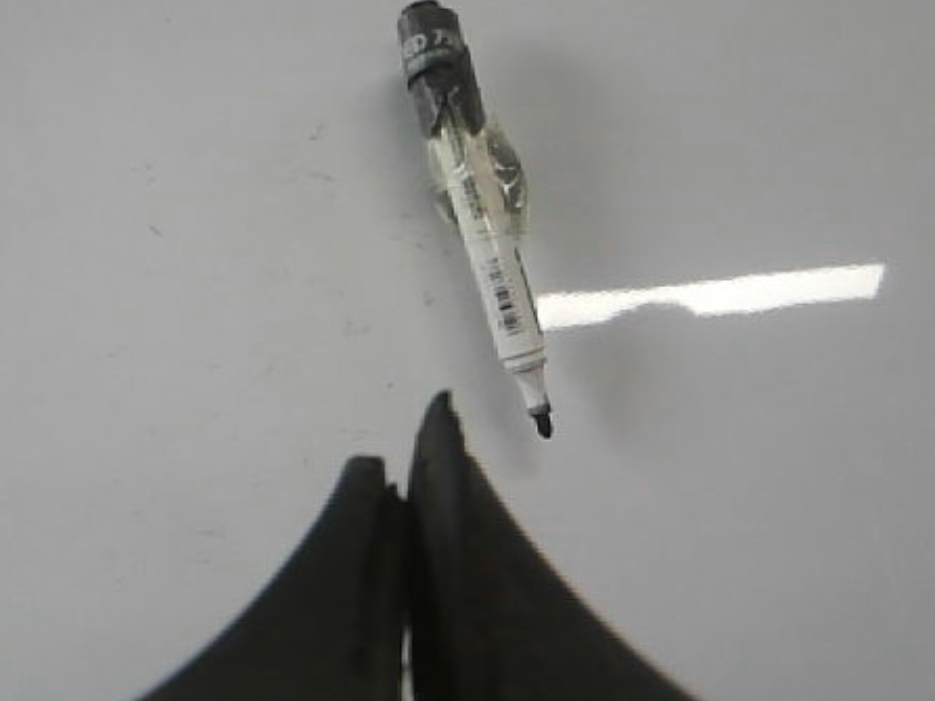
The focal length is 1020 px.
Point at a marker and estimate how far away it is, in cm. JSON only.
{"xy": [471, 157], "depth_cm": 30.9}
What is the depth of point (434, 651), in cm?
9.4
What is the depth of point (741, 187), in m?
0.330
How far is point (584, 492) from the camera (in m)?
0.326
